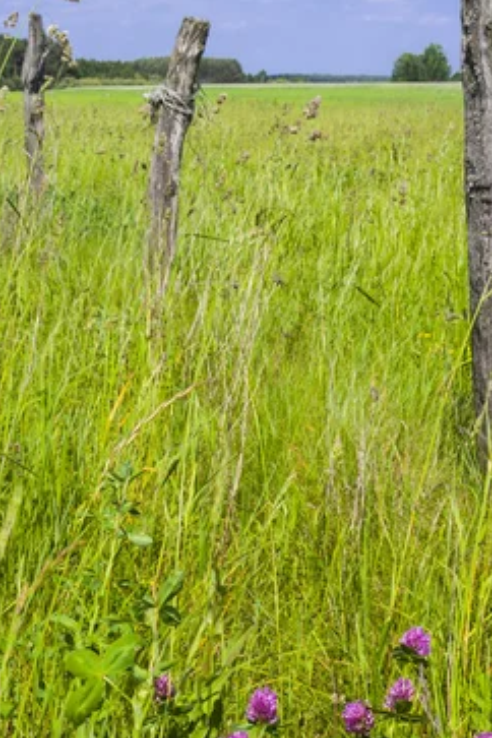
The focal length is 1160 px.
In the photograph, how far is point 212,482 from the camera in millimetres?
2481

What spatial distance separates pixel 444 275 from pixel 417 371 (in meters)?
1.33

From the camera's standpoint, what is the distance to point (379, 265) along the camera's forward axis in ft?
18.0

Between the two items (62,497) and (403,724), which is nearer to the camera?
(403,724)

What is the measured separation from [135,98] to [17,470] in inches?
2150

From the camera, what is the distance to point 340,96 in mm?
60492

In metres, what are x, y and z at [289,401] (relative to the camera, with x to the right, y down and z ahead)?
(0.13, 0.10, 3.57)

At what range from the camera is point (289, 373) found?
3.76m

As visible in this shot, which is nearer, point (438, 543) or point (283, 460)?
point (438, 543)

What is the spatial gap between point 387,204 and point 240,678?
14.7 ft

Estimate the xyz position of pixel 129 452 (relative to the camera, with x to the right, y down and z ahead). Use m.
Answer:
(-0.27, 0.20, 2.74)

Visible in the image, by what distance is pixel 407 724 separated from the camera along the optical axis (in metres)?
1.84

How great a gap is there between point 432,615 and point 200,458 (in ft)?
2.57

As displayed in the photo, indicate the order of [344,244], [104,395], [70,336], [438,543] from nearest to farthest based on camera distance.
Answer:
[438,543], [104,395], [70,336], [344,244]

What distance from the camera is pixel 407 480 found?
9.56ft

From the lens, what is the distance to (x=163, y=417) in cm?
294

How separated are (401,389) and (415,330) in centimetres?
79

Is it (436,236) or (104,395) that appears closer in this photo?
(104,395)

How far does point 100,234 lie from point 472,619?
4.32 metres

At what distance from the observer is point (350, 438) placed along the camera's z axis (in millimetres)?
3021

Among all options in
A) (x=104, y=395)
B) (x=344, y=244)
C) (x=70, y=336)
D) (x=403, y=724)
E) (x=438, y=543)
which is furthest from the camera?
(x=344, y=244)

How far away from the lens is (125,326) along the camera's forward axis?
3.21 m

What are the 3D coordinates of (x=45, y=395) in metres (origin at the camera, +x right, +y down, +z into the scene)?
(-0.51, 0.07, 2.97)
